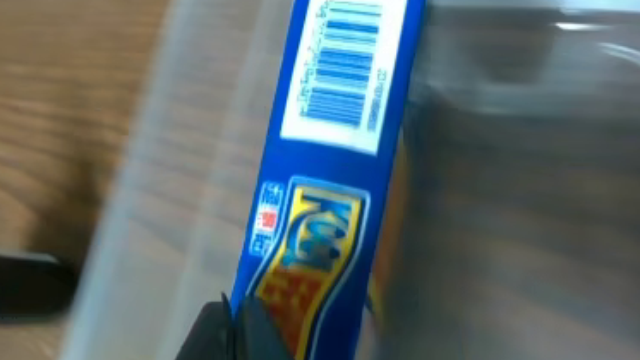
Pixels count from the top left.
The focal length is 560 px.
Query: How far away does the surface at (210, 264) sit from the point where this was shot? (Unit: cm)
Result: 23.3cm
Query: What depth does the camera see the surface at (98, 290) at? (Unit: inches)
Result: 10.0in
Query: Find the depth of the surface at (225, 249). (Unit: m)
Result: 0.232m
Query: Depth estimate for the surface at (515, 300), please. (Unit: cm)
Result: 18.8cm
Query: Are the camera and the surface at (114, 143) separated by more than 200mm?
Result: yes
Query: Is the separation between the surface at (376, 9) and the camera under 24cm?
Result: yes
